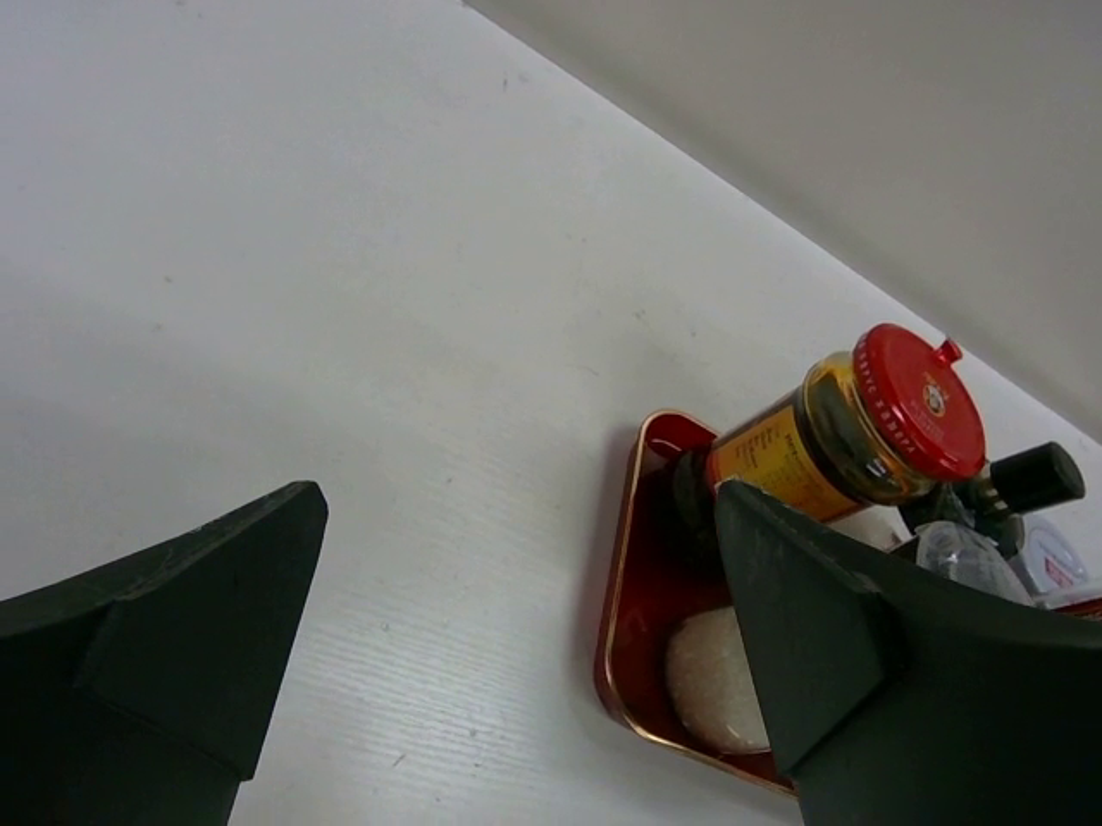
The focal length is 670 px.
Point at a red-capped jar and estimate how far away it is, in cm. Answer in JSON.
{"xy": [882, 425], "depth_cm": 23.8}
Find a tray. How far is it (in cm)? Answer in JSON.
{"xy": [656, 592], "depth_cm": 31.8}
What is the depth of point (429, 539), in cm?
27.5
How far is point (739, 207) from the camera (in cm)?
55.1
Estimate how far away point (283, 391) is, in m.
0.27
